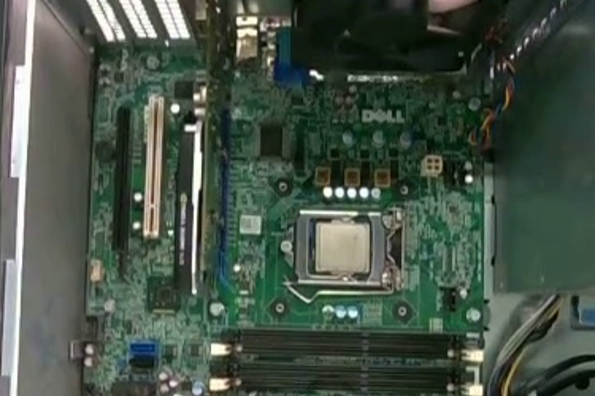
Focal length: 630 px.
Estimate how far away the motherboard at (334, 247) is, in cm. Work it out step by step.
Actual span: about 24.2 cm
Endpoints: (91, 238), (482, 254)
Apparent span = sqrt((482 - 91)^2 + (254 - 238)^2) = 391 px
Depth = focal length * actual span / apparent span = 630 * 24.2 / 391 = 39.0 cm
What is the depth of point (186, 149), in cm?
32.3
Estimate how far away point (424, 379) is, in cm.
37.7
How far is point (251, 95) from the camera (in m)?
0.39
